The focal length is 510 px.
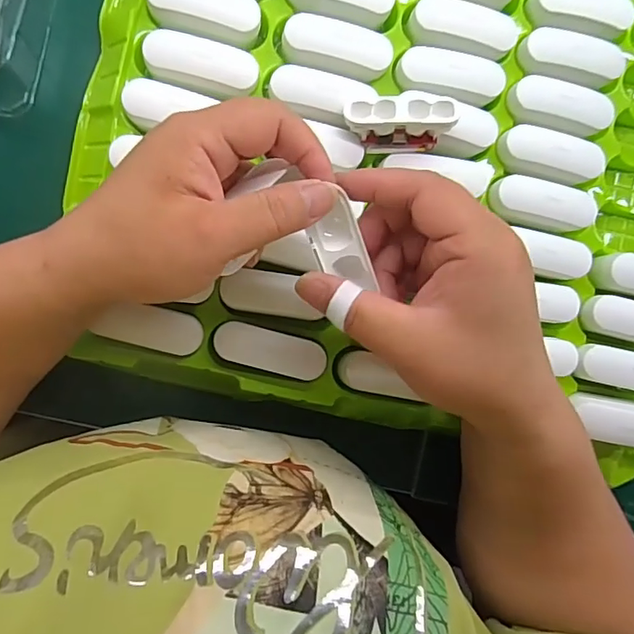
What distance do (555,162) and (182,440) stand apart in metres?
0.272

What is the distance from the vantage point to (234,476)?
0.840ft

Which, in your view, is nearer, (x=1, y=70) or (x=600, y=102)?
(x=1, y=70)

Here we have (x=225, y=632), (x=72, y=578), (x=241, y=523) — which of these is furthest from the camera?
(x=241, y=523)

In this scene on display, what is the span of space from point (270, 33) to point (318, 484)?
0.859 ft

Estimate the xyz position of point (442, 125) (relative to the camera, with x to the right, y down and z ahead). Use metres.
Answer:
(0.069, -0.107, 0.285)

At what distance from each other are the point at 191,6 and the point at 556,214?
252 mm

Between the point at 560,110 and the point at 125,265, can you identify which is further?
the point at 560,110

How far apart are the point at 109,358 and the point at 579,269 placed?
0.956ft

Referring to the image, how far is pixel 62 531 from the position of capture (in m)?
0.193

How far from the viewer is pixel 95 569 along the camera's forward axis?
0.195 m

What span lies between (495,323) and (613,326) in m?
0.151

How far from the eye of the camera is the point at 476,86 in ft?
1.037

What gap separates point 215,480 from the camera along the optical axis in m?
0.252

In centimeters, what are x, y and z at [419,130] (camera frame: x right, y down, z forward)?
(5.8, -10.8, 29.4)

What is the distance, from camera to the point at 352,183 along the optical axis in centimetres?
23.8

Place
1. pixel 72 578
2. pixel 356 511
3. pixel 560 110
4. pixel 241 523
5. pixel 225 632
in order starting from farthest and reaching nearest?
pixel 560 110 > pixel 356 511 > pixel 241 523 > pixel 225 632 > pixel 72 578

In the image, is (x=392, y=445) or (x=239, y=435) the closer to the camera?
(x=239, y=435)

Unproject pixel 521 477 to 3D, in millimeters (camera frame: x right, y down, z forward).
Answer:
(98, 77, 257)

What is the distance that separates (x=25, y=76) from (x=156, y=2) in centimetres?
9.2

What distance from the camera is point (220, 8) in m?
0.284

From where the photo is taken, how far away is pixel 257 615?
0.215m

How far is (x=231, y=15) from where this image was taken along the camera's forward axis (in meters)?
0.285
